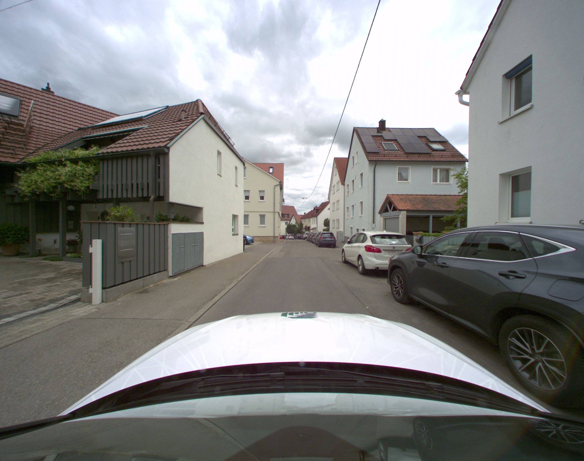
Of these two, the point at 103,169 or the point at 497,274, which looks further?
the point at 103,169

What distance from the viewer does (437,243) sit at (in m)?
3.85

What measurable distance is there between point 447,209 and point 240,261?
12525 millimetres

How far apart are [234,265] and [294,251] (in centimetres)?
786

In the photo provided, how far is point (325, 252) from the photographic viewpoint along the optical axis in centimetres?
1545

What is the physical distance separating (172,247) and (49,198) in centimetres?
632

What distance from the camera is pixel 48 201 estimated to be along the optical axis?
9.94 metres

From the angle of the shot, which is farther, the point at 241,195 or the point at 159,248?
the point at 241,195

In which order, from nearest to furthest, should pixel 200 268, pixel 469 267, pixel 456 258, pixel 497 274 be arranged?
pixel 497 274, pixel 469 267, pixel 456 258, pixel 200 268

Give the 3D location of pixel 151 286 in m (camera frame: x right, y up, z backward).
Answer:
(-3.74, -1.46, -5.63)

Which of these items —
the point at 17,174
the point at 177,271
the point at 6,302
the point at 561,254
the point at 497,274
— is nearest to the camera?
the point at 561,254

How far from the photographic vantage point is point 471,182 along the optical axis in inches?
254

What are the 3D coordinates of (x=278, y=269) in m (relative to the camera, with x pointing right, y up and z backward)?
(-0.70, -1.57, -8.62)

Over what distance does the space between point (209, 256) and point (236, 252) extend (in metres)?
3.61

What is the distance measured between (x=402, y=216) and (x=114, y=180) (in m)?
13.9

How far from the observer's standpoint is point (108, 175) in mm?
7083

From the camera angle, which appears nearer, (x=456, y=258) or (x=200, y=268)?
(x=456, y=258)

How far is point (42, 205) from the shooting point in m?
9.85

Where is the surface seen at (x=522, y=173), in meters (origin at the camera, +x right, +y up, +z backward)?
(5.43, 1.33, -5.25)

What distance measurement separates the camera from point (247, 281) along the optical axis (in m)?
6.68

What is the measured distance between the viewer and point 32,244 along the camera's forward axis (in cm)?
909

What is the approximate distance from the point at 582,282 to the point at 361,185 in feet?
68.0

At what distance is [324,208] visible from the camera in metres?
57.4
